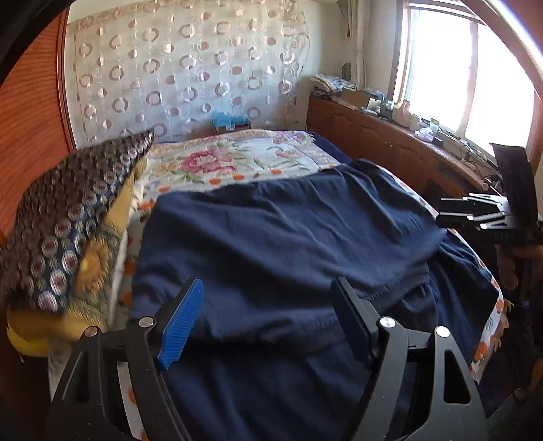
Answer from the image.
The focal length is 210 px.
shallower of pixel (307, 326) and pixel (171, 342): Pixel (171, 342)
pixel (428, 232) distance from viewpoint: 24.3 centimetres
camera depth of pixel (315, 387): 12.1 centimetres
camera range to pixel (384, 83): 144.1 centimetres
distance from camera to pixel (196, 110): 164.3 centimetres
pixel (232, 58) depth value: 141.9 centimetres
